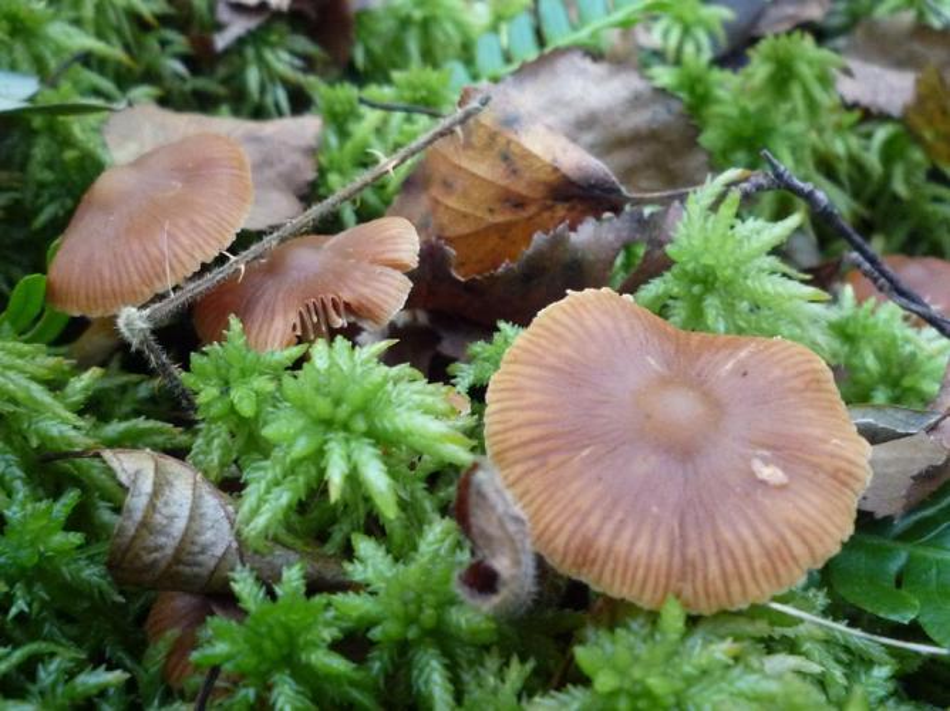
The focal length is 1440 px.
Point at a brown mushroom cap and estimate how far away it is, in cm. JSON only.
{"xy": [673, 454], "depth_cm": 15.2}
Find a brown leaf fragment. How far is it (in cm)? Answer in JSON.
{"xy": [529, 272], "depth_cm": 19.0}
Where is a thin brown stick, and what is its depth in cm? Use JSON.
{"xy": [307, 216], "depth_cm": 18.4}
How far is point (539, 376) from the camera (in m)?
0.157
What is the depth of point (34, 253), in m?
0.209
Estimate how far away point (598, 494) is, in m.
0.149
